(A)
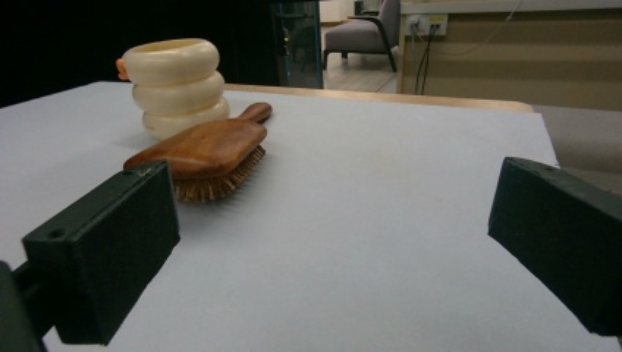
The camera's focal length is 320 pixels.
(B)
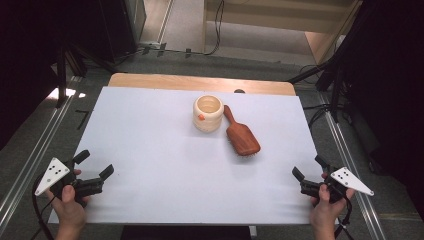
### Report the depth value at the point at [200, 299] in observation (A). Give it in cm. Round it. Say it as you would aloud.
Eighteen centimetres.

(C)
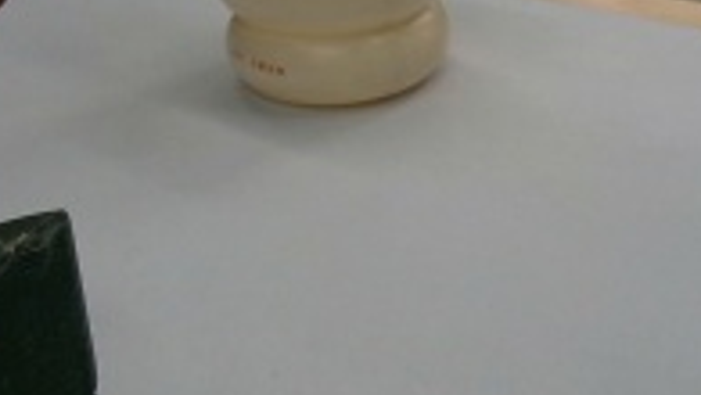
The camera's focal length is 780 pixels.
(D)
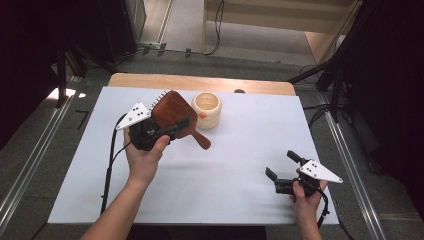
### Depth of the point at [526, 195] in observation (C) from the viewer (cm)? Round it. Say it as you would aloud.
Twenty-eight centimetres.

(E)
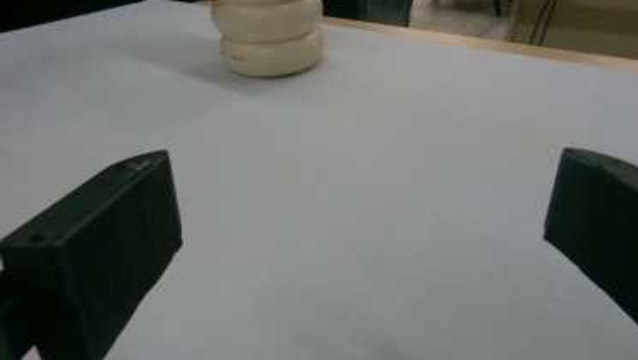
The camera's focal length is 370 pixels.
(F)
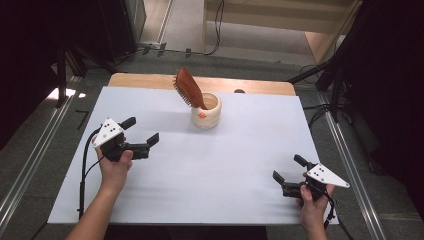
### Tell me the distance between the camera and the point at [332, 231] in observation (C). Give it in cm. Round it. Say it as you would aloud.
Twenty-seven centimetres.

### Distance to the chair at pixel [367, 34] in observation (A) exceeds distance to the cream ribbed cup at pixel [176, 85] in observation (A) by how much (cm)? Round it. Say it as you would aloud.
Three hundred four centimetres.

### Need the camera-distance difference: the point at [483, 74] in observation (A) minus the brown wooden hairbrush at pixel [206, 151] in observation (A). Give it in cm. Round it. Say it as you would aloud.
One hundred thirteen centimetres.

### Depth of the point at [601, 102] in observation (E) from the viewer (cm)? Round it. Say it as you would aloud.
Twenty-seven centimetres.

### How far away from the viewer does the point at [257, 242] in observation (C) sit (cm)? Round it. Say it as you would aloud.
Twenty-seven centimetres.

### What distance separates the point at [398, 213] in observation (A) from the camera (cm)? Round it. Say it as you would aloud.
Twenty-three centimetres.

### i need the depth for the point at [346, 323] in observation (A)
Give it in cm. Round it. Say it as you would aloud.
Sixteen centimetres.

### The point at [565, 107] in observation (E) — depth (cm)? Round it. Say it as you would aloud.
Twenty-seven centimetres.

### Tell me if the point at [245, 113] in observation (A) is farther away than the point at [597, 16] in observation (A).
No.

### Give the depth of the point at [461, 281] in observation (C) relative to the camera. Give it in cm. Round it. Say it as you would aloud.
Twenty-four centimetres.

